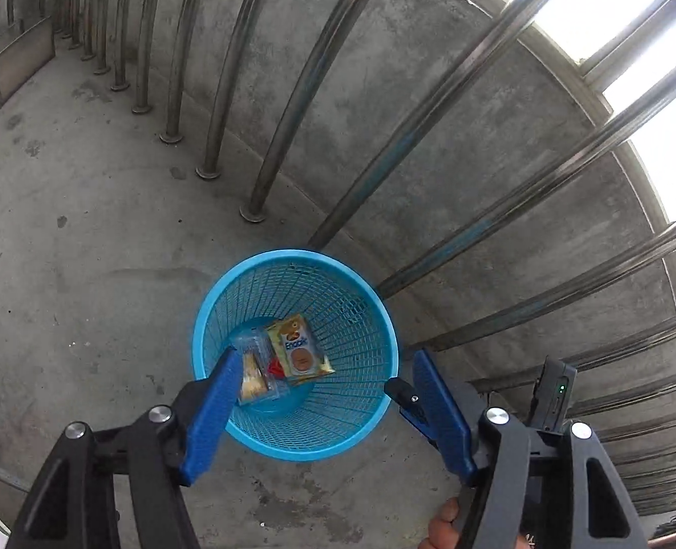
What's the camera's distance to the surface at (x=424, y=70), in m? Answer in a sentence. Relative to the camera, the surface at (x=424, y=70) sits at a depth of 0.361 meters.
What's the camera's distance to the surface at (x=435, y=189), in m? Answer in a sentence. Relative to the camera, the surface at (x=435, y=189) sits at a depth of 0.494 meters.
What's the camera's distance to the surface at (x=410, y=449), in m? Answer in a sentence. Relative to the camera, the surface at (x=410, y=449) sits at a depth of 0.575 meters.
